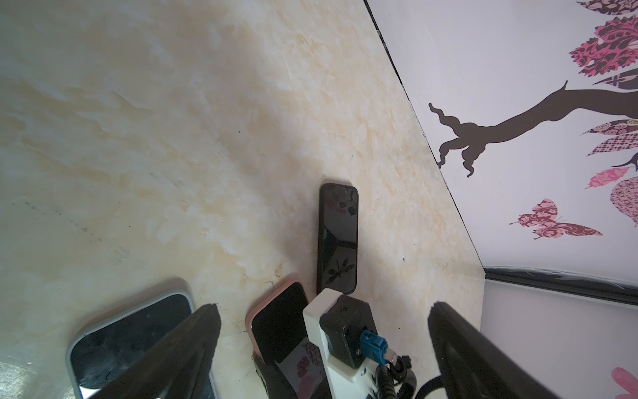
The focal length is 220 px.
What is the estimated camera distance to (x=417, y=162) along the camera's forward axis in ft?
1.75

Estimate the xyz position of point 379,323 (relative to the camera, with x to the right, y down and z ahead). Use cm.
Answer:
(9.9, 21.6, 38.7)

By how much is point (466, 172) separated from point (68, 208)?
2.544 ft

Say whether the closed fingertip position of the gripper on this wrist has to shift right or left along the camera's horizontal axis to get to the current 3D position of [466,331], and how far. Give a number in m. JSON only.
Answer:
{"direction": "right", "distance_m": 0.049}

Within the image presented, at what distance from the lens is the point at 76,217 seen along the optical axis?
0.16 m

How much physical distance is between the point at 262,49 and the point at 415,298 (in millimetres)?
506

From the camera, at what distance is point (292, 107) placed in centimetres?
29.6

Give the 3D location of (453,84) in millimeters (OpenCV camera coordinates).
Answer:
(295, -222, 502)

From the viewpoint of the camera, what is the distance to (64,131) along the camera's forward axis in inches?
6.22

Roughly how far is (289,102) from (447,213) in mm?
553

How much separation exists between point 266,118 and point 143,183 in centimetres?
13.9

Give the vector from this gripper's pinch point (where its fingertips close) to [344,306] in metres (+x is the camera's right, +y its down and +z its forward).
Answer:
(0.017, 0.032, 0.076)

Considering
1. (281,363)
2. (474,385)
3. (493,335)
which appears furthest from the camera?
(493,335)

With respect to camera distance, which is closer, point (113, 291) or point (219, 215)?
point (113, 291)

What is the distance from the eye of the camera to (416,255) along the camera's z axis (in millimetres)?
496

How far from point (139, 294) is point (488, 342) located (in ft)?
0.75

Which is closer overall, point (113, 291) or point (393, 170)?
point (113, 291)

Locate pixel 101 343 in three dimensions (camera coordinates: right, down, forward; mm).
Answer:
(-154, 101, 156)

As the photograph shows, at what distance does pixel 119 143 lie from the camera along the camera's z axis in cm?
17.7

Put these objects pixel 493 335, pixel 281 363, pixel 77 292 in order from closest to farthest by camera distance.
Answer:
1. pixel 77 292
2. pixel 281 363
3. pixel 493 335

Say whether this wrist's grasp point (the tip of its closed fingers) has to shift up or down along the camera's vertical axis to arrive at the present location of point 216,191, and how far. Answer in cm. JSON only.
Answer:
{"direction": "up", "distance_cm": 5.0}

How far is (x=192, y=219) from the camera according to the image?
8.16 inches

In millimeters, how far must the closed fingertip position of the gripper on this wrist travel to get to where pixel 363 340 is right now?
99

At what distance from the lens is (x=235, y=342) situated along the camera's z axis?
225 mm

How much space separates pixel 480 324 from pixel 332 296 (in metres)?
0.87

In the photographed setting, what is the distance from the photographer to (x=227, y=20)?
24.4 centimetres

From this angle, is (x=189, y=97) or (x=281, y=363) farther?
(x=281, y=363)
